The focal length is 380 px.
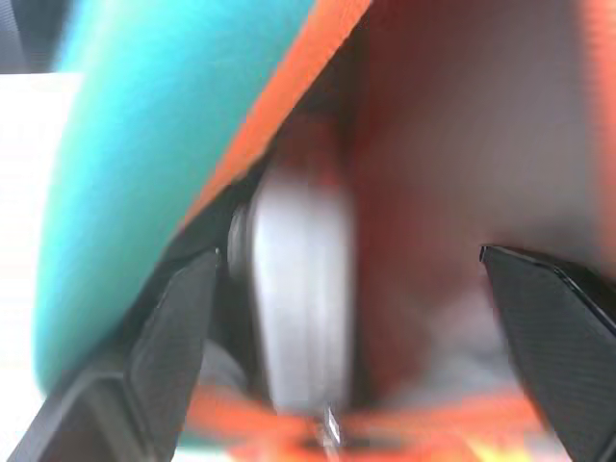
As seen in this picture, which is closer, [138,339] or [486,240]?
[138,339]

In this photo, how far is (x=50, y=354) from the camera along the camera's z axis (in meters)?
0.061

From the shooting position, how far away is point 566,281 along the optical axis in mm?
69

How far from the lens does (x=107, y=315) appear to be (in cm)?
6.3

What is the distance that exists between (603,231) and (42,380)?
0.355 ft

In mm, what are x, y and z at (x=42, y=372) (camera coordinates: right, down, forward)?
(-43, 23, 61)

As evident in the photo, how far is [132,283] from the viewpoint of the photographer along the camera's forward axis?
64 mm

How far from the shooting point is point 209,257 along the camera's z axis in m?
0.093

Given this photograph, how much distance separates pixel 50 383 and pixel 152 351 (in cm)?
1.7

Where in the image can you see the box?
[297,307]

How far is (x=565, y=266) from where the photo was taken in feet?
0.241

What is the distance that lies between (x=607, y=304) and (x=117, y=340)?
3.20 inches

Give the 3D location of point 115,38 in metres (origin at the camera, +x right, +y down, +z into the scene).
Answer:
(-0.027, -0.027, 0.052)

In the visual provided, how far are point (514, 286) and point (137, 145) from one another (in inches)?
3.25

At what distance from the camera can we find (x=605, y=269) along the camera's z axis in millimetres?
74

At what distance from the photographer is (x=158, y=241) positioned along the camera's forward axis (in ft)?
0.220

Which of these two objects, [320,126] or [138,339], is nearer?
[138,339]

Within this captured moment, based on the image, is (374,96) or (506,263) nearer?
(506,263)
